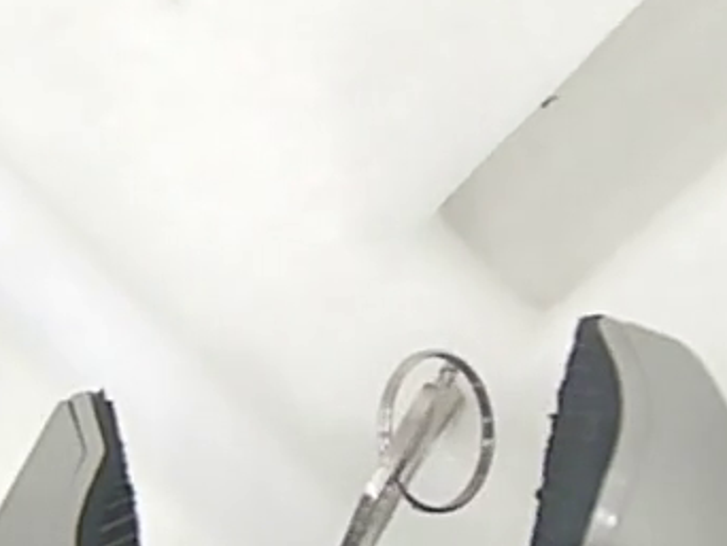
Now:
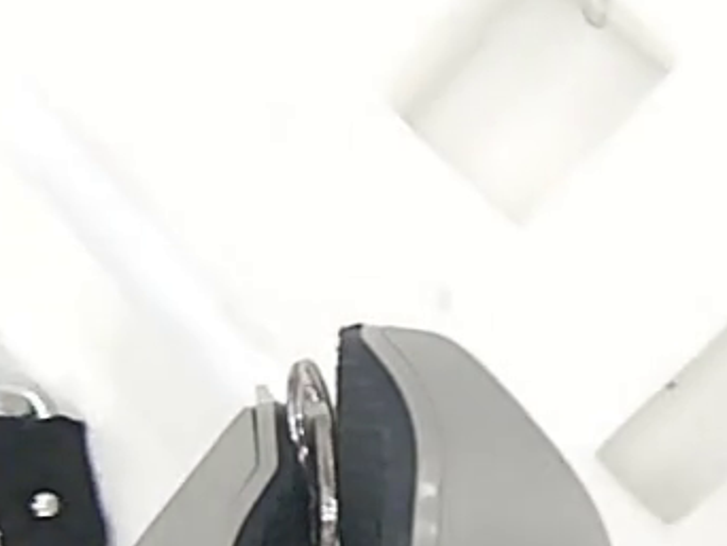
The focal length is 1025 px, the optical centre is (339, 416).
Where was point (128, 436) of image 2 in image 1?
out of view
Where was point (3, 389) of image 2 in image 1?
out of view
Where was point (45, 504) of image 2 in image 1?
out of view
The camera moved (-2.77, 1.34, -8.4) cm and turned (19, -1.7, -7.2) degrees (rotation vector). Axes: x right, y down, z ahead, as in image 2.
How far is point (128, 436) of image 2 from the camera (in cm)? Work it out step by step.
In image 1: out of view, so can't triangulate
Estimated depth: about 31.0 cm
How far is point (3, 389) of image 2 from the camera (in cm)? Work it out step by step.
In image 1: out of view, so can't triangulate
Estimated depth: about 31.3 cm
